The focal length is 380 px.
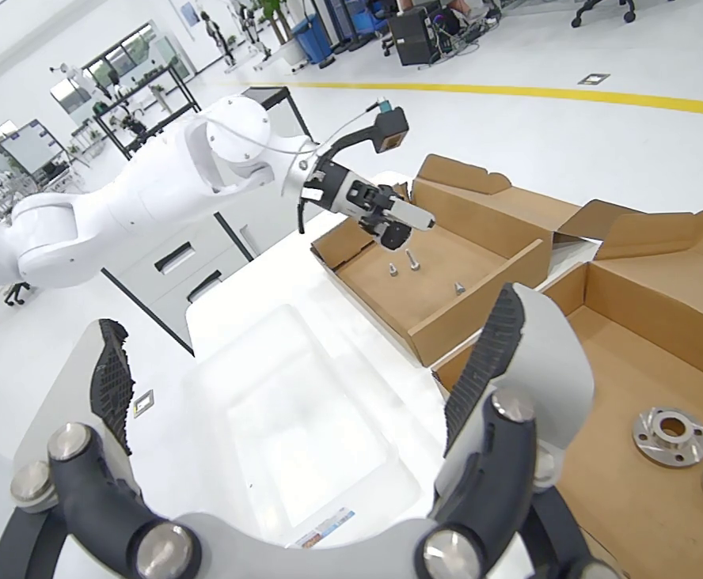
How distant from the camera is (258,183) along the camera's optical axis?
0.464m

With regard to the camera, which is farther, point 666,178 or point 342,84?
point 342,84

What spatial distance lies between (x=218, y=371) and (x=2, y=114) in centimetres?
615.7

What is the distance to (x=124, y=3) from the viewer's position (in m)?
4.428

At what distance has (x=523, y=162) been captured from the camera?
196.2 cm

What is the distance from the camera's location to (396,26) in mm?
3532

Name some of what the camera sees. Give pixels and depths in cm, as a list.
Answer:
- flange (668, 437): 33.3 cm

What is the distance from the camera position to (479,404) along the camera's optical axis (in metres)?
0.082

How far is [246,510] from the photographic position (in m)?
0.454

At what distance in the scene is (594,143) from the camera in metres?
1.838

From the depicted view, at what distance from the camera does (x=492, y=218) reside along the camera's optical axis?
1.914 feet

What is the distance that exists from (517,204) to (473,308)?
392 millimetres

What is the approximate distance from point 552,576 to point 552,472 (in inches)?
0.79

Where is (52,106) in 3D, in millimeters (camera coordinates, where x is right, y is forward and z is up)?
(-3963, 4543, 2443)

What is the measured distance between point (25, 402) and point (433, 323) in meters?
2.934

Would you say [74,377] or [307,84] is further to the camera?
[307,84]

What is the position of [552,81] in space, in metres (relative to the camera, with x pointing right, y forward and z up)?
(1.223, 2.381, 1.277)
